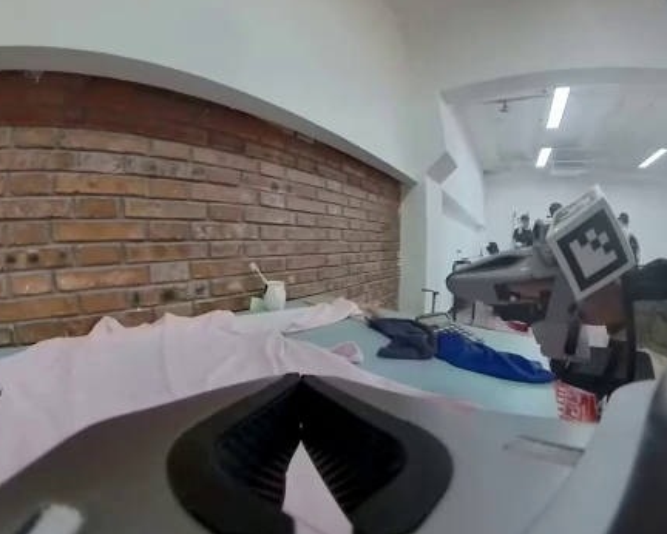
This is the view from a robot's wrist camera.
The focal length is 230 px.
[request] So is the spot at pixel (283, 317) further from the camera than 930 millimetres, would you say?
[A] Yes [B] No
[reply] [B] No
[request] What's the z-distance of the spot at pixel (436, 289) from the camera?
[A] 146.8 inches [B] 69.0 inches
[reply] [B] 69.0 inches
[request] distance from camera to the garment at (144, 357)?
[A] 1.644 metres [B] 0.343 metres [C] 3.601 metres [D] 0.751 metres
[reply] [B] 0.343 metres
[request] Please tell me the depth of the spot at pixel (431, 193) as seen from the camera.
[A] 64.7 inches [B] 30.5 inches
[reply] [A] 64.7 inches
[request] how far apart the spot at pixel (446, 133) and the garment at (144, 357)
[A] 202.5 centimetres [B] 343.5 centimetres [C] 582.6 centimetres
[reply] [A] 202.5 centimetres
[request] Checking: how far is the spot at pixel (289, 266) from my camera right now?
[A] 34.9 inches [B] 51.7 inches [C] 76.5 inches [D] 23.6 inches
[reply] [A] 34.9 inches
